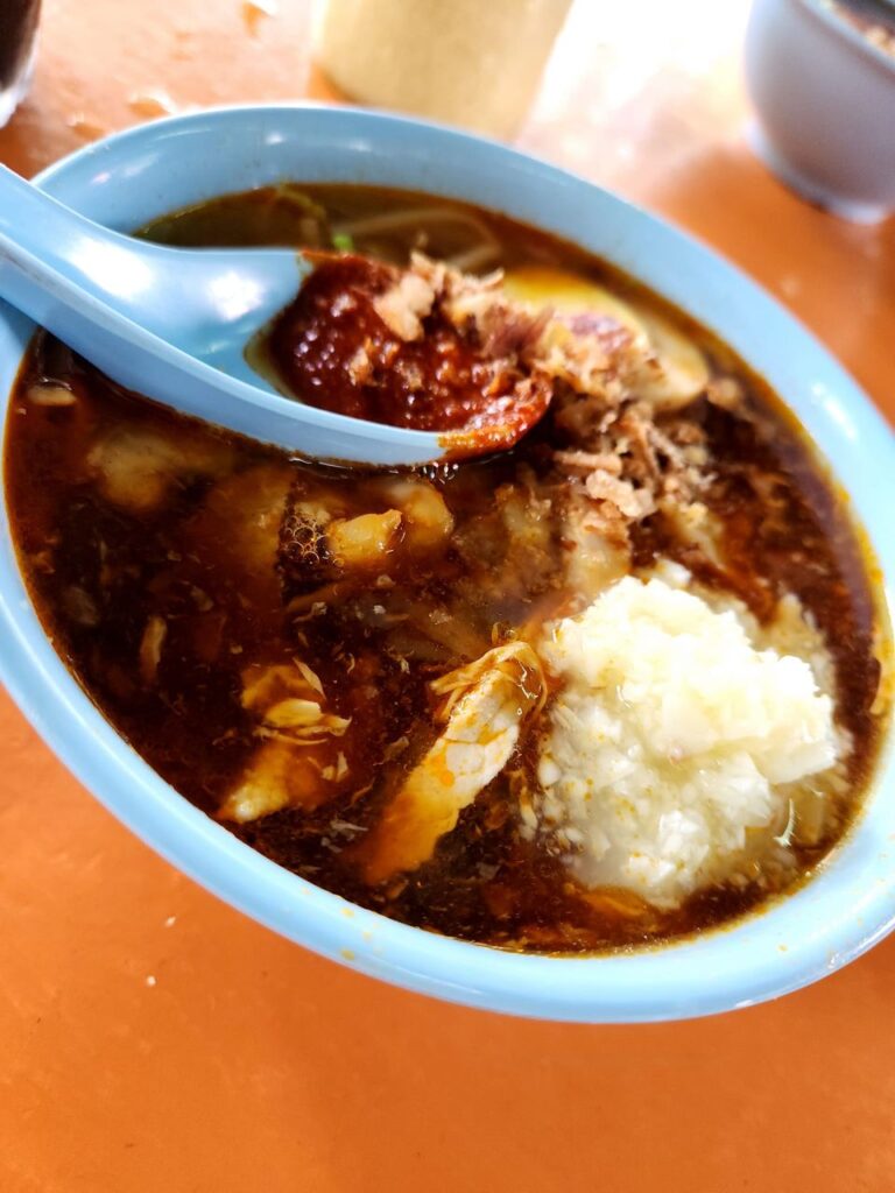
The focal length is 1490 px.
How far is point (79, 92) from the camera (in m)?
0.299
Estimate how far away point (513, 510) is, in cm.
25.7
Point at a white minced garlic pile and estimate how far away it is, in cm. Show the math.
Location: (676, 740)
Edge pixels: (649, 899), (688, 576)
Apparent size = sqrt((688 - 649)^2 + (899 - 576)^2) = 325 px
Real size: about 5.0 cm
Distance from the camera = focal length * real size / apparent size = 1490 * 5.0 / 325 = 22.9 cm
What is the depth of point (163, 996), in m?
0.206
